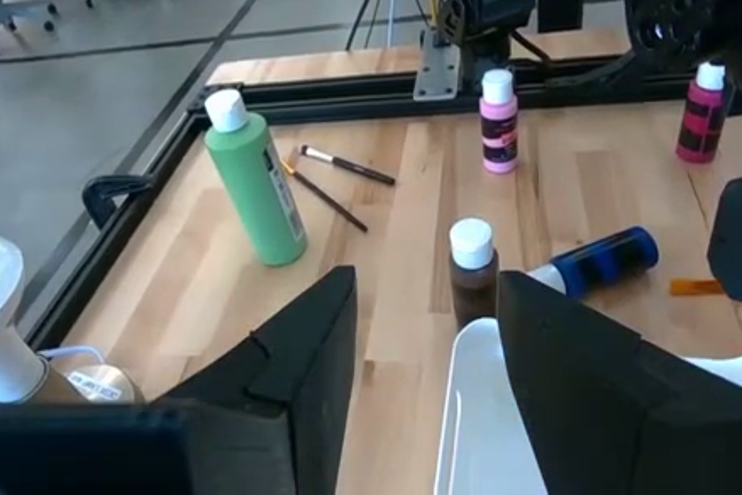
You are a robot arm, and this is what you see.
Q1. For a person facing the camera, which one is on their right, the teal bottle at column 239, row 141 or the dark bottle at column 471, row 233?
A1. The teal bottle

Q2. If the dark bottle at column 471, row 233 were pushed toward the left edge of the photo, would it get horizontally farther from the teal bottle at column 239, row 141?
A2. No

